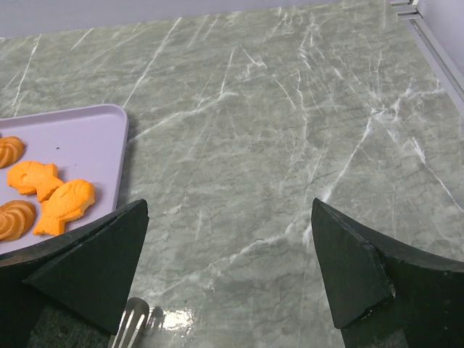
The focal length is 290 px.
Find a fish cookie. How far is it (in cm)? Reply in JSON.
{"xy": [67, 206], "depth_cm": 26.1}
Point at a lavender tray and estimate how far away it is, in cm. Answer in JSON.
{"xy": [83, 139], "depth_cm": 32.6}
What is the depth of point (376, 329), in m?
0.078
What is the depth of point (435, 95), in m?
0.316
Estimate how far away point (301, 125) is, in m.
0.310
